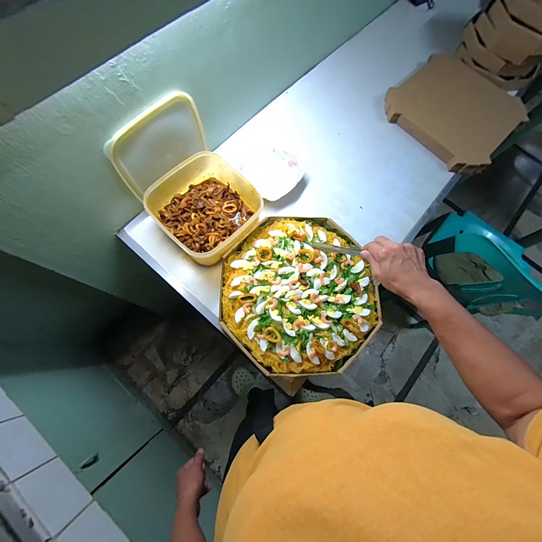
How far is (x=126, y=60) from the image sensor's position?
40.9 centimetres

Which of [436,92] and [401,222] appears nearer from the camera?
[401,222]

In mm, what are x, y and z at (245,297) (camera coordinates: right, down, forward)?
(-56, 56, 563)

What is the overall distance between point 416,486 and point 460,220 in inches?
46.73

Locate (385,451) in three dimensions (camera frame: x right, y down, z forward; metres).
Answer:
(0.100, 0.157, 0.228)

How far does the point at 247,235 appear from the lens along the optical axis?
62.9 cm

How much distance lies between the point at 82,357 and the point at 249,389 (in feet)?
2.24

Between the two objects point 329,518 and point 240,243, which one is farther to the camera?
point 240,243

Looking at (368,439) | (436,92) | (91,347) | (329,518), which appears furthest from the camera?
(91,347)

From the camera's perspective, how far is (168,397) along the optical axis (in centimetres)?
122.1

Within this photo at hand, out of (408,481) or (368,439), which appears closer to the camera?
(408,481)

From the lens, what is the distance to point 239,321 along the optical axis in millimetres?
552

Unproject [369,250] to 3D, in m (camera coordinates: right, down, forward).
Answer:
(0.174, -0.036, 0.465)

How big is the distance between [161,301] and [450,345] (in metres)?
1.13

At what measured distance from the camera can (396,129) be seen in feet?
2.64

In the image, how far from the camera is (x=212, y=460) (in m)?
1.15

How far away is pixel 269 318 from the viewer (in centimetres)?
55.9

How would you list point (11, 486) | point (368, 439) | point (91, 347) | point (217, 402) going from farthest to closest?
point (217, 402)
point (91, 347)
point (11, 486)
point (368, 439)

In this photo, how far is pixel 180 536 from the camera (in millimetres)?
400

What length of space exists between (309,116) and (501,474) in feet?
2.79

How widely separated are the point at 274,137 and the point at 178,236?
39.0 centimetres

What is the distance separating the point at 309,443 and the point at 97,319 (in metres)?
1.13

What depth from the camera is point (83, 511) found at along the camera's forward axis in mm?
490
